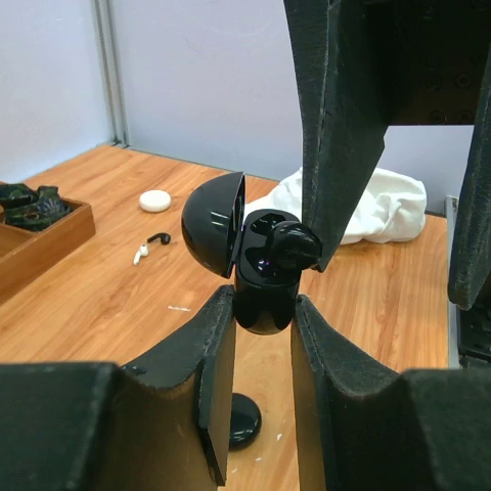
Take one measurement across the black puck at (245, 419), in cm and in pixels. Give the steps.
Real size ~ 4.0 cm
Edge pixels: (244, 446), (247, 396)
Apparent size = sqrt((247 - 244)**2 + (446 - 396)**2) = 50 px
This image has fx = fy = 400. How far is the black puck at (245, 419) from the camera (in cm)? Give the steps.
Distance from the camera = focal length * real size / apparent size = 400 * 4.0 / 50 = 32.0 cm
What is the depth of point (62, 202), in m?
0.550
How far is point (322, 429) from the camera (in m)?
0.061
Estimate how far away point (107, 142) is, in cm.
91.5
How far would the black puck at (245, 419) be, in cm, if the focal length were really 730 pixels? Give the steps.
Distance from the camera = focal length * real size / apparent size = 730 * 4.0 / 50 = 58.4 cm
